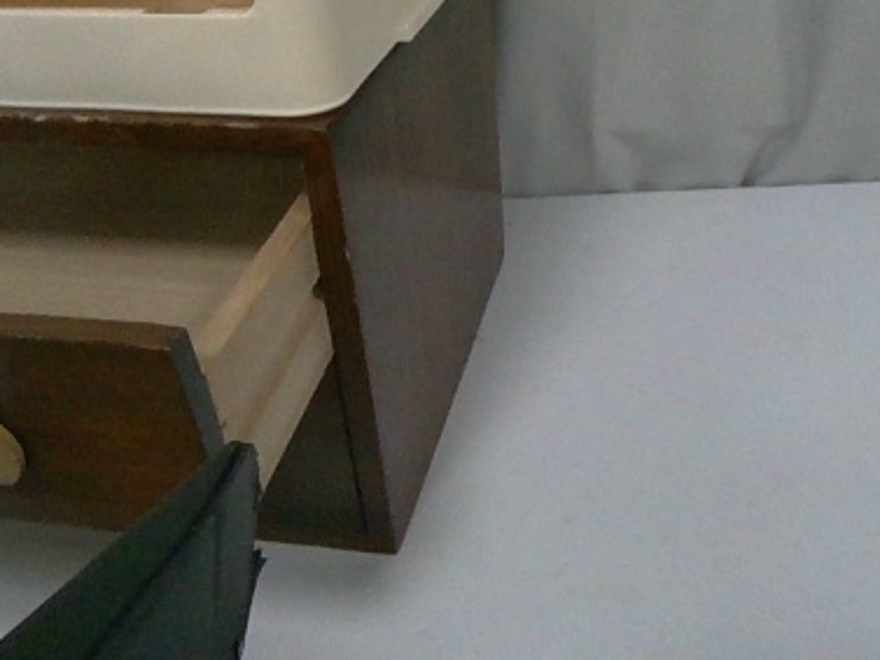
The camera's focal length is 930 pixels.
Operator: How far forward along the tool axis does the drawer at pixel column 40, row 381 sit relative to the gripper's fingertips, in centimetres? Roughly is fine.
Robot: 12
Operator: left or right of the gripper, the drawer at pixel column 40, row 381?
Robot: left
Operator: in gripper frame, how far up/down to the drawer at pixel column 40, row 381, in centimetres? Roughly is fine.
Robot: down: 9
